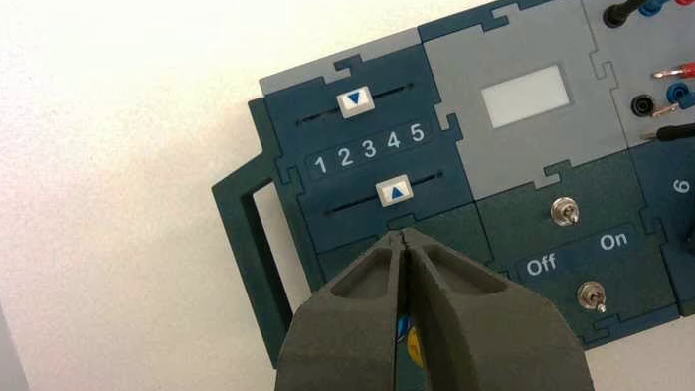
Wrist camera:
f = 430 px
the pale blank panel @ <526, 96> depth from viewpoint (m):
0.262
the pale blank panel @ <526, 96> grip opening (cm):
2.6
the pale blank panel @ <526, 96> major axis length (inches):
1.9
